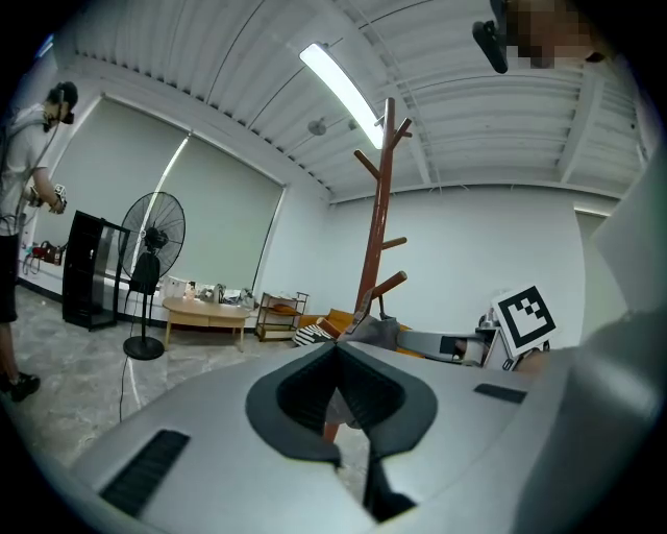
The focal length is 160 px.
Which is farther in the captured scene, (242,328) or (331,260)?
(331,260)

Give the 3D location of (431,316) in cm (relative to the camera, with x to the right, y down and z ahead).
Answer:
(114.8, 58.8, 163.4)

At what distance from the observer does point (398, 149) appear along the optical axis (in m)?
1.662

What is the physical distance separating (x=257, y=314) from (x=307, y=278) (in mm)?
1084

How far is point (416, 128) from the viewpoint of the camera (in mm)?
1273

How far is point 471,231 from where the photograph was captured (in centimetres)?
154.4

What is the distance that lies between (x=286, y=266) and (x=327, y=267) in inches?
29.31

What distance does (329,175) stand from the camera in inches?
100.25

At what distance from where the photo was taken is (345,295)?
97.63 inches

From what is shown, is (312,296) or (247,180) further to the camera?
(312,296)

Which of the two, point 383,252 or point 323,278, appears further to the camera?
point 323,278

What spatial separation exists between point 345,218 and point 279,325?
88.62 inches

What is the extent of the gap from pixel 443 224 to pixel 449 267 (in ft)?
1.916

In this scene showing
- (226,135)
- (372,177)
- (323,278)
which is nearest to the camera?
(226,135)

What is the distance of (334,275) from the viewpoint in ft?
8.909

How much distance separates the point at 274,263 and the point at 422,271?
2.127 meters

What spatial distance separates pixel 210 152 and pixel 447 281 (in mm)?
3561

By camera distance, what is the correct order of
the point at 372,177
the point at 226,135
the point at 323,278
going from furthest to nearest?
the point at 323,278 → the point at 372,177 → the point at 226,135

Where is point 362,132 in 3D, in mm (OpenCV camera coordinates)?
(338, -1630, 1562)

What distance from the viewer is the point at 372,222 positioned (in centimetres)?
34.2

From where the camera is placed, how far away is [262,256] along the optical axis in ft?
7.822

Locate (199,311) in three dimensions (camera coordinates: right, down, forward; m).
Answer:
(-1.371, 0.455, 1.282)

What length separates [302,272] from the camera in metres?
2.796
